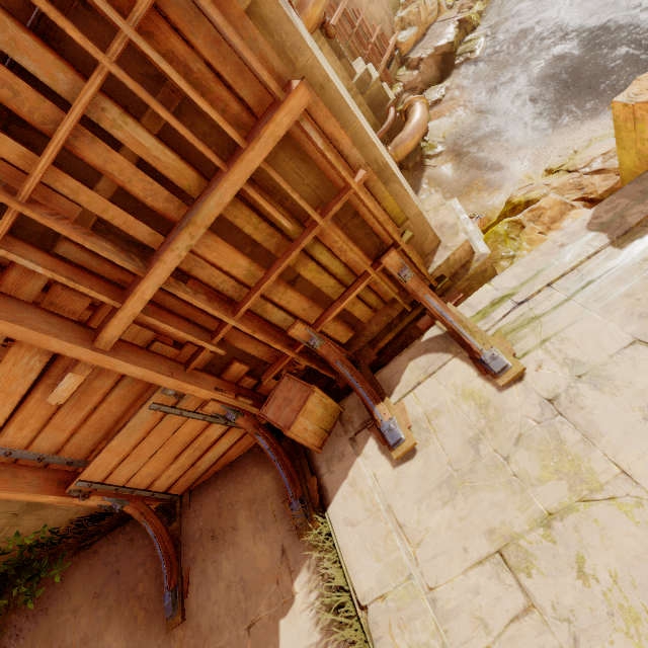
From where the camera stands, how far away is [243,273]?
320 cm

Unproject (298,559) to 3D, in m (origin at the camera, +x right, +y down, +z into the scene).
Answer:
(-0.26, 2.41, 3.31)

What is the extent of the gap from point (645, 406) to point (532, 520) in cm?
126

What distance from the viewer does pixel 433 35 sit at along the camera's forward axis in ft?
34.3

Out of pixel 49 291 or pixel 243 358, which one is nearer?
pixel 49 291

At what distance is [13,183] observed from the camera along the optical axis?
7.29ft

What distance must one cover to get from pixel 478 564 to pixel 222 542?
2775 millimetres

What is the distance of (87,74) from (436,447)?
13.2ft

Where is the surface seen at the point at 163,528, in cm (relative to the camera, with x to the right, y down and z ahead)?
(-202, 257, 408)

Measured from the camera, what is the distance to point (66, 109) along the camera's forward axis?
85.7 inches

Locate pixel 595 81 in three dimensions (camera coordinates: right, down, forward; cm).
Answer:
(634, -565, 755)

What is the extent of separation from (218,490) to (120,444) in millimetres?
1350

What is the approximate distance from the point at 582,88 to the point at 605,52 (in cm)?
110

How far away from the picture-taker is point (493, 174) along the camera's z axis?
7277 mm

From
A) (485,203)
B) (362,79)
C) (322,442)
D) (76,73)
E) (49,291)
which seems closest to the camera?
(76,73)

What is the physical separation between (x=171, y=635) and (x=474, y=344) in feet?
14.7

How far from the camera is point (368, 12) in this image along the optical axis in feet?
31.5

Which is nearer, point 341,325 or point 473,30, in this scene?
point 341,325

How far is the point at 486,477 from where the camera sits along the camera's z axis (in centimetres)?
282

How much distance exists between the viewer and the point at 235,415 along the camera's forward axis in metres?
3.72

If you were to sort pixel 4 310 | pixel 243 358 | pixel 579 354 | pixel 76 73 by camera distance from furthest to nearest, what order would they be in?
1. pixel 243 358
2. pixel 579 354
3. pixel 4 310
4. pixel 76 73

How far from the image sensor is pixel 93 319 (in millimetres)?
2904

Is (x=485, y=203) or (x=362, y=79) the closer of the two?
(x=485, y=203)
